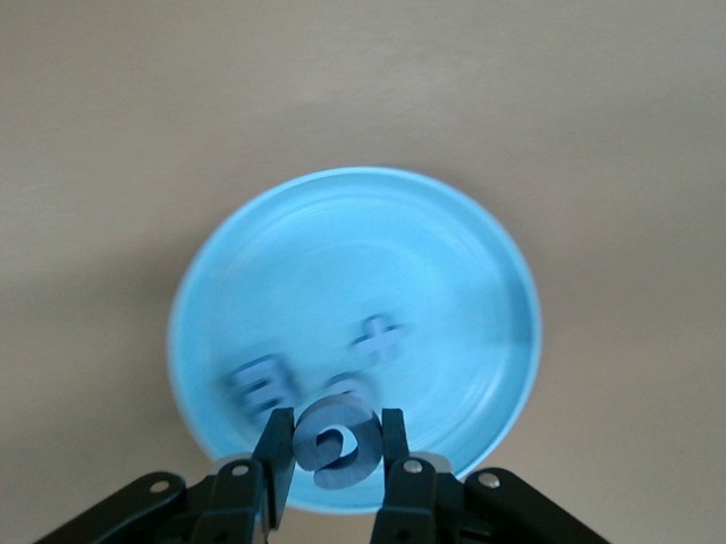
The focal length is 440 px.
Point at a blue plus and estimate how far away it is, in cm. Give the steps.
Position in the image: (379, 342)
Edges: (371, 355), (386, 324)
Size in the image = √((386 − 371)² + (355 − 324)²) = 34 px
Real size ≈ 2.0 cm
Depth = focal length × real size / size in the image = 440 × 2.0 / 34 = 25.9 cm
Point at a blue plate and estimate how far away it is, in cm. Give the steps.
Position in the image: (369, 278)
Edges: (175, 304), (540, 331)
Size in the image = √((540 − 175)² + (331 − 304)²) = 366 px
Real size ≈ 19.2 cm
Depth = focal length × real size / size in the image = 440 × 19.2 / 366 = 23.1 cm
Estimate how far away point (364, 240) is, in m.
0.24
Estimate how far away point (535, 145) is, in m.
0.24
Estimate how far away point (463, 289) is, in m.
0.25
